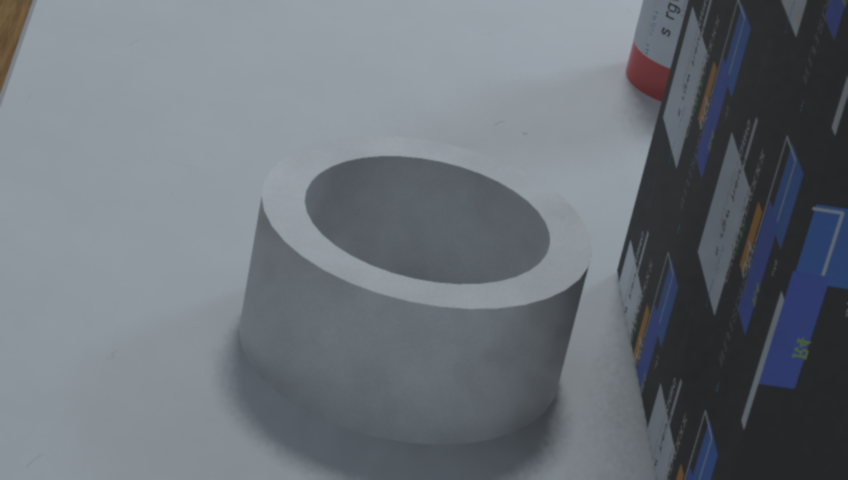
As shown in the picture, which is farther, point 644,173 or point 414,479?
point 644,173

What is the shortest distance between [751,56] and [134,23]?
31.9 cm

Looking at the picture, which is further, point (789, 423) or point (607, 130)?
point (607, 130)

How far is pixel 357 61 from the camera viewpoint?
0.89 m

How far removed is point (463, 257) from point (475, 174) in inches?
1.19

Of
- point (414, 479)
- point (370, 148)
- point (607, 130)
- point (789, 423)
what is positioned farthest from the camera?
point (607, 130)

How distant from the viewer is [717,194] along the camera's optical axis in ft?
2.14

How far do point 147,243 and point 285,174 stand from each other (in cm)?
6.8

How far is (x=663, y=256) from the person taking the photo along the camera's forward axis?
710 millimetres

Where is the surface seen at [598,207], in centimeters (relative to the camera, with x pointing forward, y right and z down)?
(81.8, 6.3, -1.2)

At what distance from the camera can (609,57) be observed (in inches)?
36.77

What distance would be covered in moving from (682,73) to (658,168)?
34 millimetres

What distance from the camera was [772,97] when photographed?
607 mm

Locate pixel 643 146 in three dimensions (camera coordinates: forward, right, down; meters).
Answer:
(0.868, 0.084, -0.036)

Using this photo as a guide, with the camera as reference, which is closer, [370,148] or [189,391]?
[189,391]

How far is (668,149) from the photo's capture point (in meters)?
0.72

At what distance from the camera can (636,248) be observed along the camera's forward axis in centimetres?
75.2

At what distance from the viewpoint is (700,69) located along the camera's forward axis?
69.7 cm

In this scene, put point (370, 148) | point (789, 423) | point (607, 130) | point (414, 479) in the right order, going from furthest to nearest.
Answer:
point (607, 130), point (370, 148), point (414, 479), point (789, 423)

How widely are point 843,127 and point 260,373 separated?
8.52 inches

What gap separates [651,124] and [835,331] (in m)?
0.32

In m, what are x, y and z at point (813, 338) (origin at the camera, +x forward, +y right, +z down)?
(0.572, 0.099, 0.025)

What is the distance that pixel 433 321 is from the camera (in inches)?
25.46
